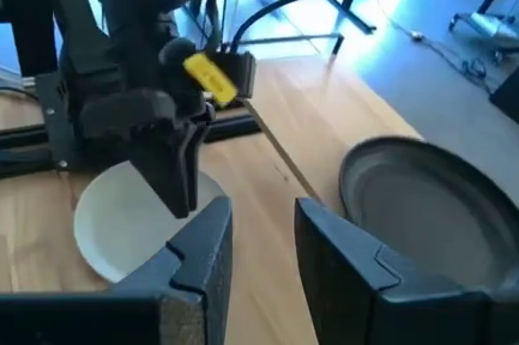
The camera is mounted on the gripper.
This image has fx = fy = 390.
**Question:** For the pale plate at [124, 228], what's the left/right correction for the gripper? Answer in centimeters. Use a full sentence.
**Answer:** Taken left-right from the claw, the pale plate at [124, 228] is located 14.9 cm left.

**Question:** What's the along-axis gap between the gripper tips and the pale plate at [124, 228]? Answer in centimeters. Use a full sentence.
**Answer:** Along where the gripper points, the separation between its tips and the pale plate at [124, 228] is 32.6 cm.

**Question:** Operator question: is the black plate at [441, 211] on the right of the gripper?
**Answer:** Yes

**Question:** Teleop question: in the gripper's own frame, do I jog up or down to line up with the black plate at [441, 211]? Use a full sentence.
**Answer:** In the end effector's frame, pointing straight at the black plate at [441, 211] requires the gripper to move down.

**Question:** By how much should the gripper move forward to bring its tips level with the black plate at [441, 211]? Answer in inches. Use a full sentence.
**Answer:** The gripper's remaining advance to be level with the black plate at [441, 211] is 10.3 in.

